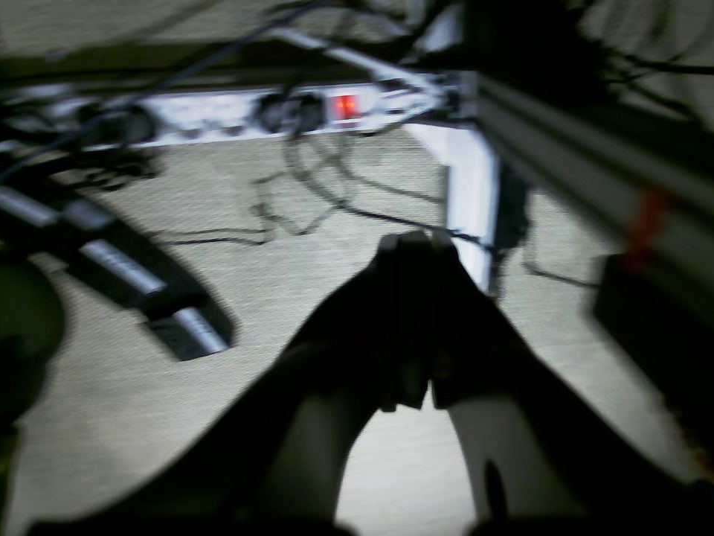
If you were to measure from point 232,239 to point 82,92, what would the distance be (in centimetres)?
25.1

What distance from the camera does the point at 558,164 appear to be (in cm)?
26.6

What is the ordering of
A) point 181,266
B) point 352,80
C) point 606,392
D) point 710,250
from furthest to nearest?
point 606,392, point 181,266, point 352,80, point 710,250

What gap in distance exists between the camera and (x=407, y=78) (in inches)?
17.57

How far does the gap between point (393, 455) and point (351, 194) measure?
607mm

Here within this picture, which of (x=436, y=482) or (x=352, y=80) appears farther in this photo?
(x=436, y=482)

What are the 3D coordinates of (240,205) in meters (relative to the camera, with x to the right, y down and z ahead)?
(-0.163, -0.090, 0.609)

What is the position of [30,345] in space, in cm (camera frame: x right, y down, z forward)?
(-44.5, 10.8, 61.4)

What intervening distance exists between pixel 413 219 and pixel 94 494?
2.971 ft

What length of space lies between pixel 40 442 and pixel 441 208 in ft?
2.86

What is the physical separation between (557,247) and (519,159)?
0.39m

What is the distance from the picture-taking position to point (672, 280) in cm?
17.3

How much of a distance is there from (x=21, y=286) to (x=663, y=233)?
0.72 m

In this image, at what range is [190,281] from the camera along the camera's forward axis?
0.62 m

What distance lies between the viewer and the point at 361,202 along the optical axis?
1.996 ft

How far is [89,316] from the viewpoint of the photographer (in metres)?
0.68

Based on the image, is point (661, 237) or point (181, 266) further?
point (181, 266)

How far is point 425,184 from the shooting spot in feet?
1.95

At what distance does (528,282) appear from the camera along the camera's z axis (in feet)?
2.24

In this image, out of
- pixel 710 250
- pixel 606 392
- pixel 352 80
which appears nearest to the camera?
pixel 710 250

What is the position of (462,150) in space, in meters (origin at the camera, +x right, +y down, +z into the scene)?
(0.145, -0.160, 0.537)

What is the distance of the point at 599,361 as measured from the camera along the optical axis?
31.18 inches

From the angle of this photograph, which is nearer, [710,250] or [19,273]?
[710,250]
